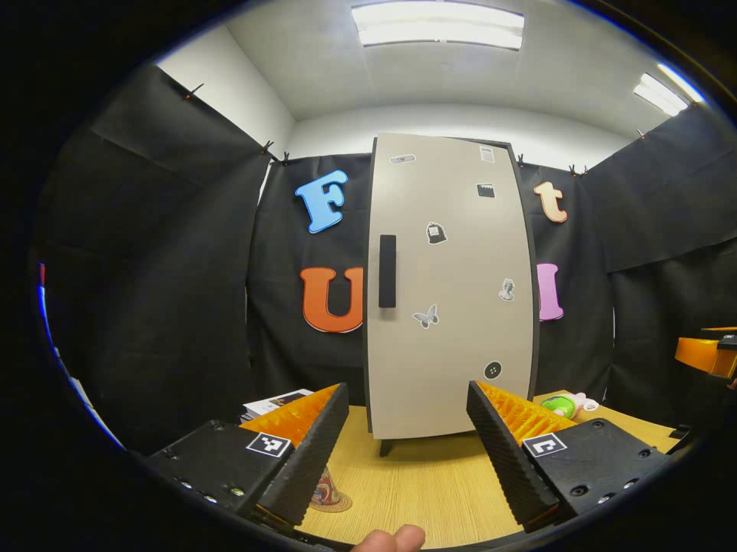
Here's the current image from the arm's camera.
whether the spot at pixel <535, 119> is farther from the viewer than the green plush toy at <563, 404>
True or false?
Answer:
true
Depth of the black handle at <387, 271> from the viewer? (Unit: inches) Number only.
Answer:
16.6
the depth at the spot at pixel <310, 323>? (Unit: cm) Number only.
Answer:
95.7
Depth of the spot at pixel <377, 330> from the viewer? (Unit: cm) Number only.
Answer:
40.9
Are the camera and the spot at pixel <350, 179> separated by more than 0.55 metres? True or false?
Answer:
true
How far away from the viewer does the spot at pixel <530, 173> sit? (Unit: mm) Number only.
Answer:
981
